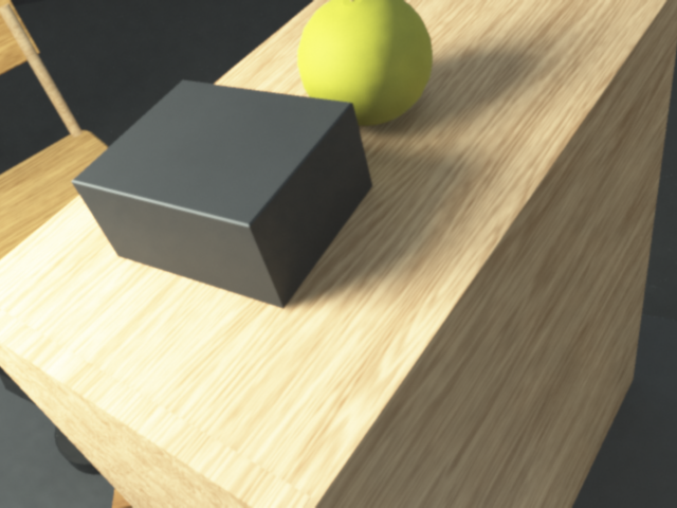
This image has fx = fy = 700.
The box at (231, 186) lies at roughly 31.9 cm from the camera.
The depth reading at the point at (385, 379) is 29.4 cm.
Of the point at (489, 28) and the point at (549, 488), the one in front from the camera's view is the point at (489, 28).
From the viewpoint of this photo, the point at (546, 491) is 59.5 cm away.
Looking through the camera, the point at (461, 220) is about 35.1 cm away.
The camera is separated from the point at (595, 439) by 71.7 cm.
